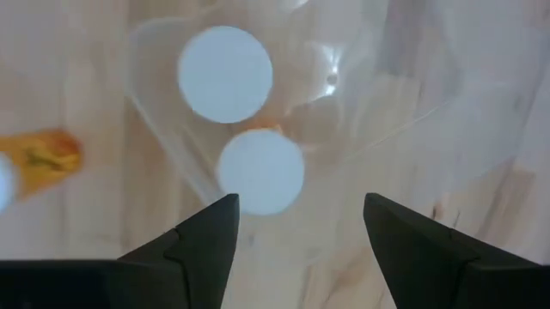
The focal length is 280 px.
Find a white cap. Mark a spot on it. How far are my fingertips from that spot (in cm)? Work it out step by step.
Where the fingertips would meet: pixel (303, 203), depth ≈ 10.9 cm
White cap: pixel (224, 63), depth ≈ 13.2 cm
Ahead = object depth - fingertip depth = 13.2 - 10.9 = 2.3 cm
Right of the fingertips ≈ -3.5 cm
Down from the fingertips ≈ -6.2 cm
Total distance = sqrt(ahead^2 + right^2 + down^2) = sqrt(2.3^2 + (-3.5)^2 + (-6.2)^2) = 7.5 cm
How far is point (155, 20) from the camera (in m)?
0.19
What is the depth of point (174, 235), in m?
0.07
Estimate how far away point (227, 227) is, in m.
0.09
